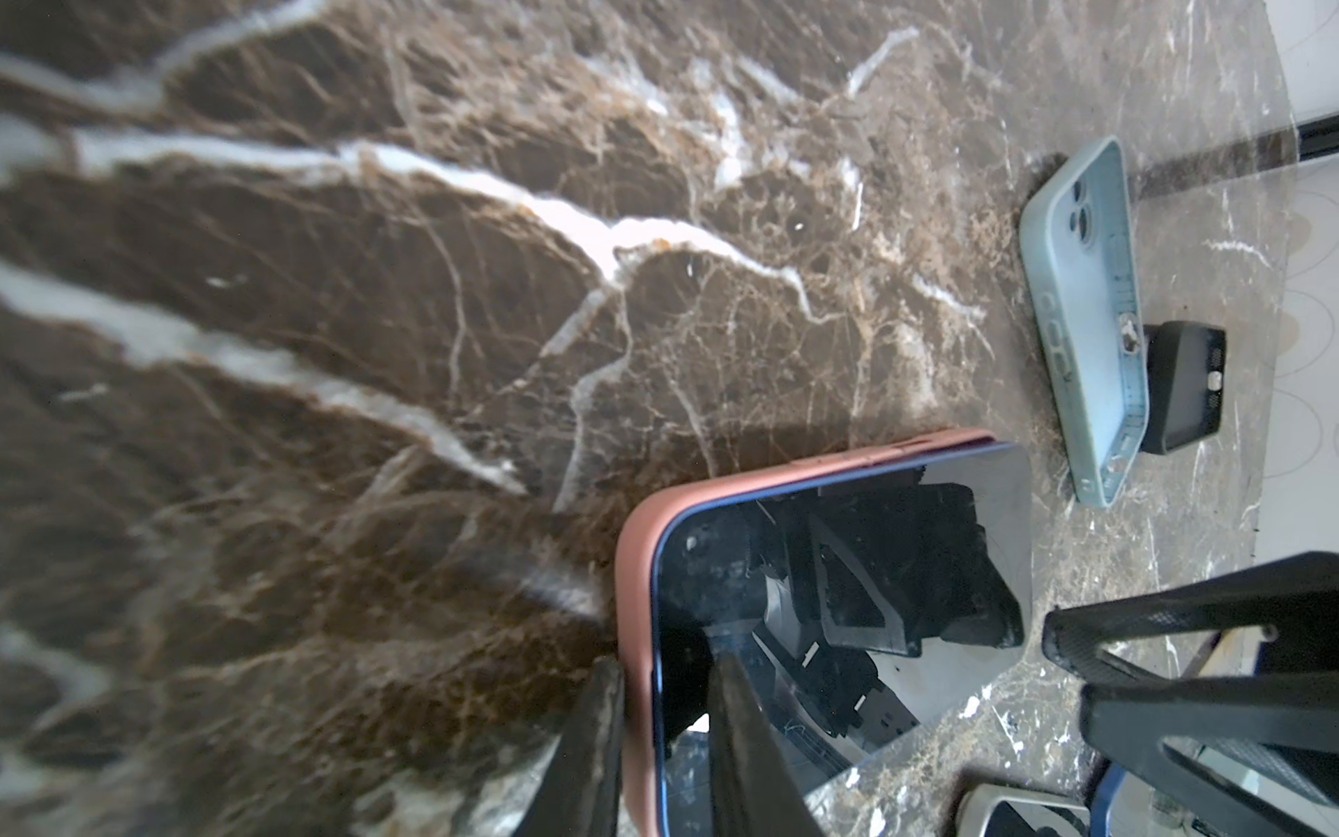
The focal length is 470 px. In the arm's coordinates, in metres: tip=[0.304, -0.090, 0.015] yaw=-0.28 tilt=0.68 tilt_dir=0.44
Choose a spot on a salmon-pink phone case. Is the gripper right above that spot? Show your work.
Salmon-pink phone case: at (667, 503)
Spot straight below the gripper: (659, 688)
Gap right in the image ≈ 0.003 m
Gap up in the image ≈ 0.034 m
Image right, in the arm's axes = (cos(yaw), sin(yaw)) = (cos(-0.28), sin(-0.28)) = (0.961, -0.276)
Image up, in the arm's axes = (-sin(yaw), cos(yaw)) = (0.276, 0.961)
Move = gap right × image right + gap up × image up = 0.003 × (0.961, -0.276) + 0.034 × (0.276, 0.961) = (0.012, 0.032) m
New position = tip + move = (0.304, -0.090) + (0.012, 0.032) = (0.316, -0.058) m
Length of the move = √(0.012² + 0.032²) = 0.034 m
Lined up (within 0.02 m)? 0.034 ≥ 0.02, so no
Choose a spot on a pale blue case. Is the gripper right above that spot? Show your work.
Pale blue case: at (1076, 216)
Spot straight below the gripper: (659, 688)
Gap right in the image ≈ 0.219 m
Gap up in the image ≈ 0.129 m
Image right, in the arm's axes = (cos(yaw), sin(yaw)) = (cos(-0.28), sin(-0.28)) = (0.961, -0.276)
Image up, in the arm's axes = (-sin(yaw), cos(yaw)) = (0.276, 0.961)
Move = gap right × image right + gap up × image up = 0.219 × (0.961, -0.276) + 0.129 × (0.276, 0.961) = (0.246, 0.064) m
New position = tip + move = (0.304, -0.090) + (0.246, 0.064) = (0.550, -0.026) m
Length of the move = √(0.246² + 0.064²) = 0.254 m
Lined up (within 0.02 m)? 0.254 ≥ 0.02, so no
